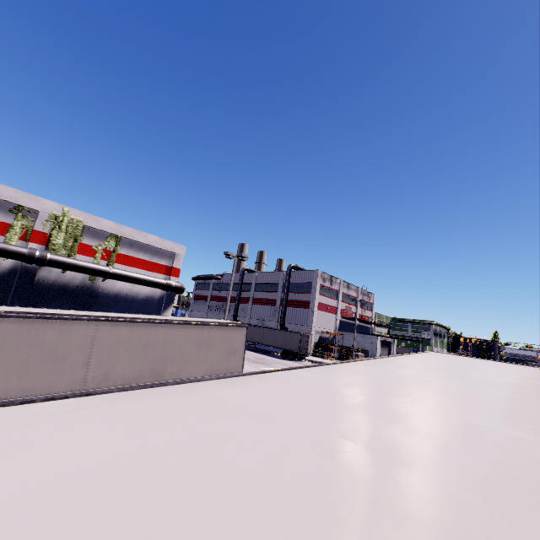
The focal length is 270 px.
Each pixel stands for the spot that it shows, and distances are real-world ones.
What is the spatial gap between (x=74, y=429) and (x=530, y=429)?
3523mm

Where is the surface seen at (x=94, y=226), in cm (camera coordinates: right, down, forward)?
(-1467, -364, 2262)

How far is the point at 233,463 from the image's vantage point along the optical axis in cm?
139

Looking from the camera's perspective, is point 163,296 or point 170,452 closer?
point 170,452

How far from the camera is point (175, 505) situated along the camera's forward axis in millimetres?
1062

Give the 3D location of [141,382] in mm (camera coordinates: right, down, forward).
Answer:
(-5391, 4719, 11312)

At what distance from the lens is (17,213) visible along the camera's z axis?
19.3 meters

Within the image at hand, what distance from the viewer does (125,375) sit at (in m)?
10.9

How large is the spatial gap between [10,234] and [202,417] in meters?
25.0

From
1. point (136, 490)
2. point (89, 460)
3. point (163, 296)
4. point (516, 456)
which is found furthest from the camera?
point (163, 296)

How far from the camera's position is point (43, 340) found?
910cm

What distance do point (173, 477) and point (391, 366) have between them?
4813 millimetres

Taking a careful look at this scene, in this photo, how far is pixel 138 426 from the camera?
1.69 metres

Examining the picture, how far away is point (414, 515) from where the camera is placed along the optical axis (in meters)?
1.14

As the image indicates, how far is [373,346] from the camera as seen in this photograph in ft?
152

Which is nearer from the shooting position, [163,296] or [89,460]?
[89,460]

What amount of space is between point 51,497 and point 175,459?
1.64ft

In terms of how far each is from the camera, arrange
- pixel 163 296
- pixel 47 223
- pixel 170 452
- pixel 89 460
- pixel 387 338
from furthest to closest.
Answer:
pixel 387 338
pixel 163 296
pixel 47 223
pixel 170 452
pixel 89 460

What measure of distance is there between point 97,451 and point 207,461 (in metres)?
0.56

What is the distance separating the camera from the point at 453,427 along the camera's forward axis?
7.30 feet

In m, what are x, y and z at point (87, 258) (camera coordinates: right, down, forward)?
(-15.14, -0.94, 22.38)

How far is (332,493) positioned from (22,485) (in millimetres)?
1303

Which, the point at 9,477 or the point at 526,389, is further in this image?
the point at 526,389
